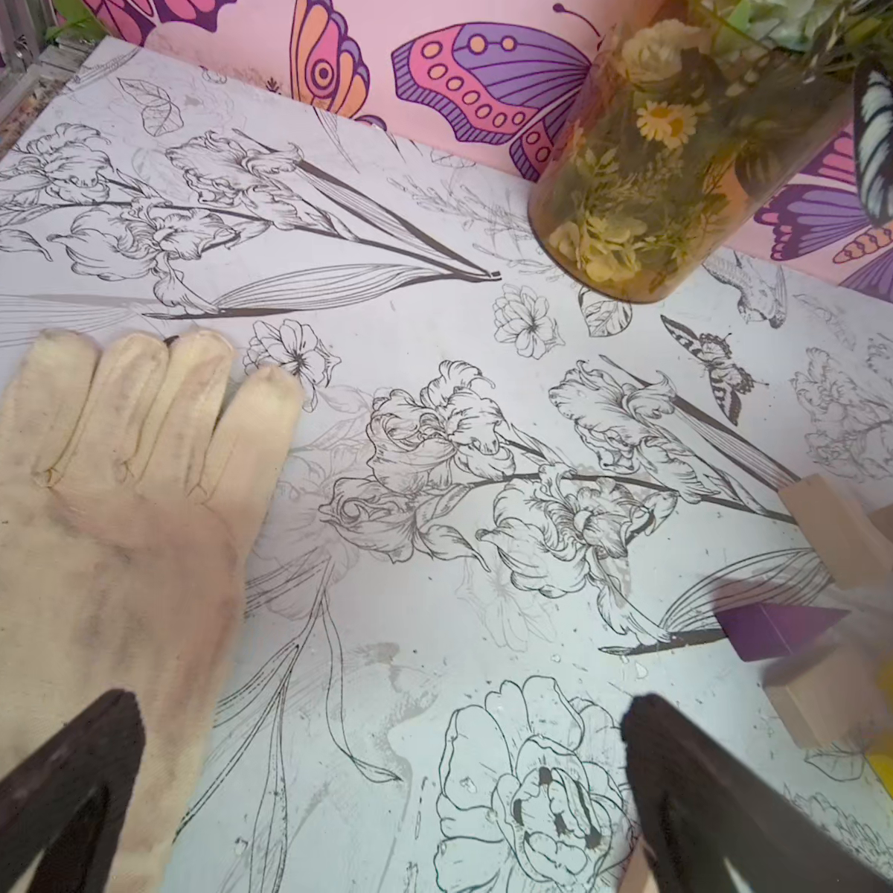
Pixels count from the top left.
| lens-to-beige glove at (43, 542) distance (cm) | 21.2 |
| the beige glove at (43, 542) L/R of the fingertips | left |
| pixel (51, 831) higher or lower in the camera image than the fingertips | lower |
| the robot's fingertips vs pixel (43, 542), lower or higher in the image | lower |
